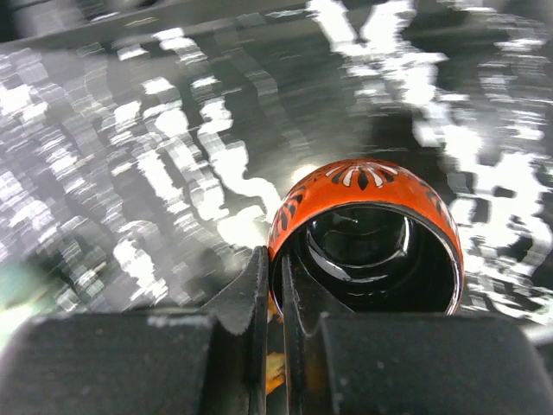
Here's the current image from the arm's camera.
1. How far from the camera would you say pixel column 243, row 394 is?
A. 3.9cm
B. 6.7cm
B
2. Let me know the depth of pixel column 205, row 202.
A. 137.5cm
B. 13.5cm
C. 29.3cm
D. 63.5cm
C
3. Can you tell if pixel column 36, row 120 is closer to the camera than pixel column 515, row 185?
A. No
B. Yes
A
4. What's the distance from my viewpoint to pixel column 478, row 285?
A. 11.5cm
B. 6.0cm
C. 22.1cm
C
5. I'm wondering how far pixel column 243, row 394 is from pixel column 41, row 184.
A. 42.3cm
B. 14.7cm
C. 71.8cm
D. 25.0cm
A
6. Need to know if pixel column 41, row 184 is further from the camera than pixel column 168, row 235.
A. No
B. Yes
B
